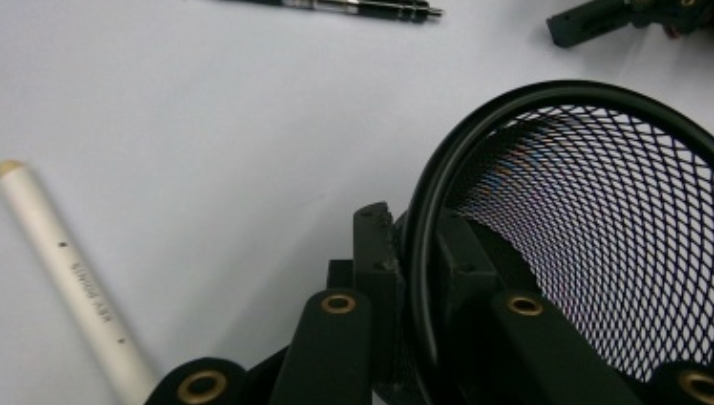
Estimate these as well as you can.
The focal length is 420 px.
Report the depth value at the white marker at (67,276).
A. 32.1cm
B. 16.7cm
B
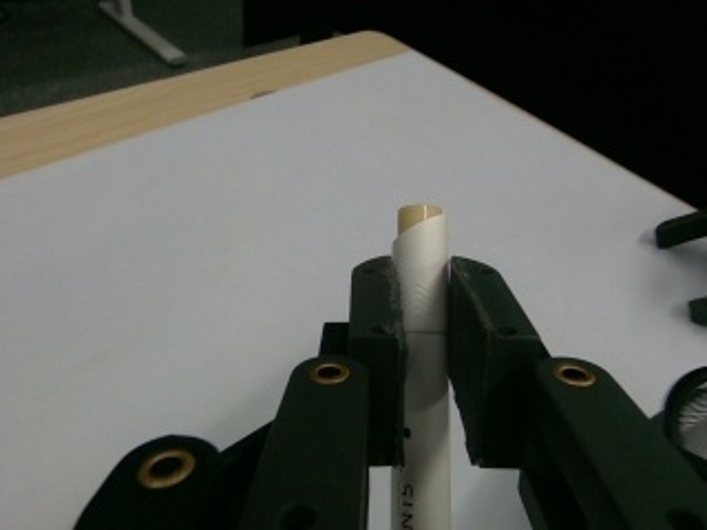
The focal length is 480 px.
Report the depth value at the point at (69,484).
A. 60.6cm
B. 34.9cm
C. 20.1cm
C
